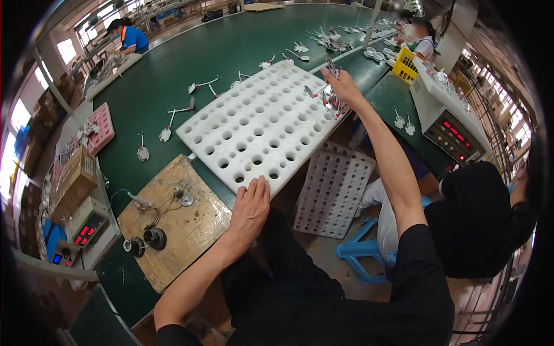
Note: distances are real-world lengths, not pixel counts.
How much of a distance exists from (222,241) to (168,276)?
0.227 meters

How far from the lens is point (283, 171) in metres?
0.470

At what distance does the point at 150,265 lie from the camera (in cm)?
35.5

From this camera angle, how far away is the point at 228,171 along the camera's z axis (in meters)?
0.463

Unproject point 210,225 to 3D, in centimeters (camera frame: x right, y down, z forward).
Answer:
(-16.1, 13.5, 41.8)

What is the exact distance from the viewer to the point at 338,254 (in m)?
1.052

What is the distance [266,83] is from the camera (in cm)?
61.7

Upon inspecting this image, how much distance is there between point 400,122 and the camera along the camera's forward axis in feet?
1.952

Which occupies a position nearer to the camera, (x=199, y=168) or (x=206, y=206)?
(x=206, y=206)

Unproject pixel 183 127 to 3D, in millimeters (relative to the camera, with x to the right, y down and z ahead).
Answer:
(-295, -147, 518)

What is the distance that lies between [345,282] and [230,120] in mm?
1232

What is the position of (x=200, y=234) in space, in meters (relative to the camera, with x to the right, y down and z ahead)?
(-0.186, 0.157, 0.407)

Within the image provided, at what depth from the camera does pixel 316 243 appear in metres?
1.123

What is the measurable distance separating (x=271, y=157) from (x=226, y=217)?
0.656 ft

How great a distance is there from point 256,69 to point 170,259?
0.832m

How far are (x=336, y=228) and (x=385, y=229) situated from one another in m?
0.501

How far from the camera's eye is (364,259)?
53.49 inches

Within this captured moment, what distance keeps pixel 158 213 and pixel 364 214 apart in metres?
1.338

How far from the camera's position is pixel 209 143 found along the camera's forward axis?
49.7 cm
